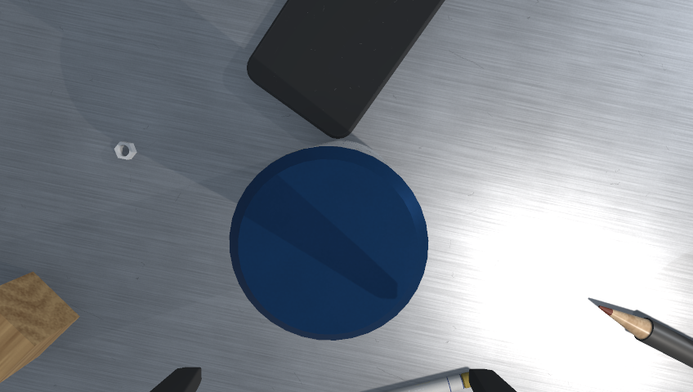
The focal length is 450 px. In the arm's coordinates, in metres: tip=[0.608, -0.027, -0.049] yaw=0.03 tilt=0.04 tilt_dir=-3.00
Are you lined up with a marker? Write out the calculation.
Marker: at (656, 336)
Where the gripper would land: (339, 332)
Offset right in the picture ≈ 0.178 m
Offset up in the picture ≈ -0.046 m
Picture right, in the arm's axes = (cos(yaw), sin(yaw)) = (cos(0.03), sin(0.03)) = (1.000, 0.030)
Picture up, in the arm's axes = (-sin(yaw), cos(yaw)) = (-0.030, 1.000)
Move = offset right × picture right + offset up × picture up = 0.178 × (1.000, 0.030) + (-0.046) × (-0.030, 1.000) = (0.179, -0.041) m
Target = tip + move = (0.608, -0.027) + (0.179, -0.041) = (0.787, -0.068) m
Distance to move = √(0.179² + (-0.041)²) = 0.184 m
Lined up (within 0.02 m)? 0.184 ≥ 0.02, so no
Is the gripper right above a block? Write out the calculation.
Block: at (29, 321)
Where the gripper would land: (339, 332)
Offset right in the picture ≈ -0.176 m
Offset up in the picture ≈ -0.041 m, ignoring height (the point only appears above the landing spot because of the viewpoint)
Picture right, in the arm's axes = (cos(yaw), sin(yaw)) = (cos(0.03), sin(0.03)) = (1.000, 0.030)
Picture up, in the arm's axes = (-sin(yaw), cos(yaw)) = (-0.030, 1.000)
Move = offset right × picture right + offset up × picture up = -0.176 × (1.000, 0.030) + (-0.041) × (-0.030, 1.000) = (-0.175, -0.046) m
Target = tip + move = (0.608, -0.027) + (-0.175, -0.046) = (0.433, -0.073) m
Distance to move = √((-0.175)² + (-0.046)²) = 0.181 m
Lined up (within 0.02 m)? 0.181 ≥ 0.02, so no
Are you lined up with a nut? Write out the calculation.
Nut: at (120, 152)
Where the gripper would land: (339, 332)
Offset right in the picture ≈ -0.134 m
Offset up in the picture ≈ 0.052 m
Picture right, in the arm's axes = (cos(yaw), sin(yaw)) = (cos(0.03), sin(0.03)) = (1.000, 0.030)
Picture up, in the arm's axes = (-sin(yaw), cos(yaw)) = (-0.030, 1.000)
Move = offset right × picture right + offset up × picture up = -0.134 × (1.000, 0.030) + 0.052 × (-0.030, 1.000) = (-0.136, 0.048) m
Target = tip + move = (0.608, -0.027) + (-0.136, 0.048) = (0.472, 0.021) m
Distance to move = √((-0.136)² + 0.048²) = 0.144 m
Lined up (within 0.02 m)? 0.144 ≥ 0.02, so no
